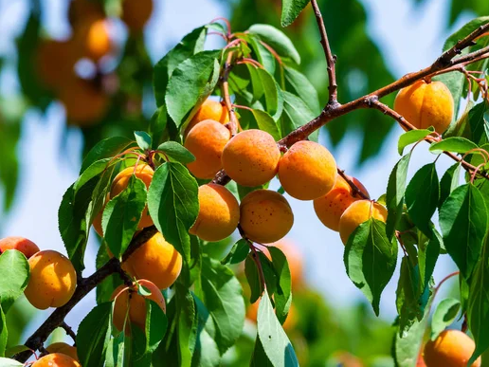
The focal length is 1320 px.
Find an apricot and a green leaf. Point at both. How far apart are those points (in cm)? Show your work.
Apricot: at (124, 181), depth: about 95.4 cm
Green leaf: at (173, 204), depth: about 90.5 cm
Gap in the image plane: about 4.2 cm
Depth gap = 95.4 - 90.5 = 4.9 cm
Straight-line distance = sqrt(gap in the image plane^2 + depth gap^2) = sqrt(4.2^2 + 4.9^2) = 6.5 cm
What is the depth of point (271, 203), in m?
0.962
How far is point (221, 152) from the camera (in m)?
0.994
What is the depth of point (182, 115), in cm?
103.7
